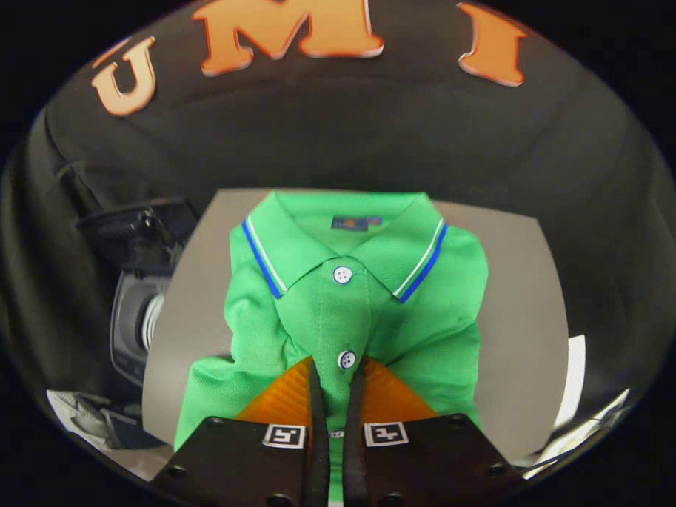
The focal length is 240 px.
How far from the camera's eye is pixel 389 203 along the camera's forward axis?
0.256 metres

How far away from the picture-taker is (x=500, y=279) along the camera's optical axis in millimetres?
228

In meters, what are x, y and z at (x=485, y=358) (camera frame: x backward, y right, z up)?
(-0.178, 0.140, -0.112)

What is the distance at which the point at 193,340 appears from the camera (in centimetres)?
19.5

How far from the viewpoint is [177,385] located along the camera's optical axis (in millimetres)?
161

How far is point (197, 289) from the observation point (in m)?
0.232

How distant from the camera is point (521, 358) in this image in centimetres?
17.2

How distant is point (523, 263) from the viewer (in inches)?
9.38

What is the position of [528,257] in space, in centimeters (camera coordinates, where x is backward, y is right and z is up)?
(-24.4, 24.7, -0.1)

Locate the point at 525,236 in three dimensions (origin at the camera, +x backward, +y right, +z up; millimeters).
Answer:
(-265, 262, 32)

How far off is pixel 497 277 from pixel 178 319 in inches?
13.97

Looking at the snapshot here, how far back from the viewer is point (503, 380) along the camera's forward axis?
16.1 cm

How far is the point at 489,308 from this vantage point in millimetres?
209
